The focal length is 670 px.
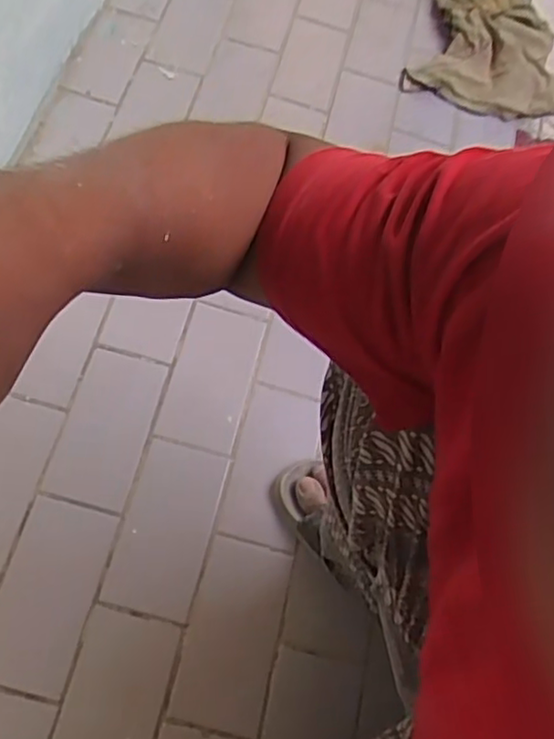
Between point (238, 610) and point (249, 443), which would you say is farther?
point (249, 443)

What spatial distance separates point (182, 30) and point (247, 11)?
123 mm

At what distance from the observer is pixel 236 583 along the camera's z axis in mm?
741

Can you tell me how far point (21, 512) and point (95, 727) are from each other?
23.8 centimetres

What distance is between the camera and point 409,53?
3.928ft

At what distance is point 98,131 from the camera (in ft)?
3.433

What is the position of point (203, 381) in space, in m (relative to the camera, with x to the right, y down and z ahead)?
(-0.092, 0.016, 0.834)

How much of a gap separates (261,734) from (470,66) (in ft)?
3.427

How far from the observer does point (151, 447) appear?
782 mm

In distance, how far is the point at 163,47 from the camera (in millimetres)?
1042

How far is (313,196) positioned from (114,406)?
0.525 meters

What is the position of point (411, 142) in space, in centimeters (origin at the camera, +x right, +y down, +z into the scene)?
(21.1, -35.6, 108.9)

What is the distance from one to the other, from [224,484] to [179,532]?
0.078 metres

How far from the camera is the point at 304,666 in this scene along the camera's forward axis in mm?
708

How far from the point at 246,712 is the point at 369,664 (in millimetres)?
147

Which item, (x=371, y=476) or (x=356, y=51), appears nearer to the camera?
(x=371, y=476)

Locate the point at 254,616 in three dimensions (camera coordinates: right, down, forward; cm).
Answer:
(-2.6, 27.6, 73.3)

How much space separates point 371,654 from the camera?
0.739m

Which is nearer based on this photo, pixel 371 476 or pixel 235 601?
pixel 371 476

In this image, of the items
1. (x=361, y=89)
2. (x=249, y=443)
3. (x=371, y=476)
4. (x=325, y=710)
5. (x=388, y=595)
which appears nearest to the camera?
(x=371, y=476)

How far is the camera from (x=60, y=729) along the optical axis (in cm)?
63.9

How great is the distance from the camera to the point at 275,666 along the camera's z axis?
0.699 metres

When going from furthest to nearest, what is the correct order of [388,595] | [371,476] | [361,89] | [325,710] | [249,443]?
[361,89] → [249,443] → [325,710] → [388,595] → [371,476]
